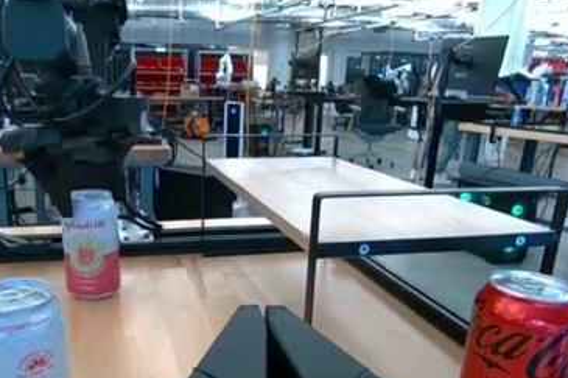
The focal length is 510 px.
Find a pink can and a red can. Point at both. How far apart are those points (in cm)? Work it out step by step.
Pink can: pixel (92, 265), depth ≈ 57.7 cm
Red can: pixel (528, 318), depth ≈ 31.3 cm
Difference in the image plane ≈ 33.2 cm
Depth difference = 57.7 − 31.3 = 26.4 cm
Total distance = √(difference in the image plane² + depth difference²) = √(33.2² + 26.4²) = 42.4 cm
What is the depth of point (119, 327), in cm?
53.3
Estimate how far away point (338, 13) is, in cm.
457.6
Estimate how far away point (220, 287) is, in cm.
64.4
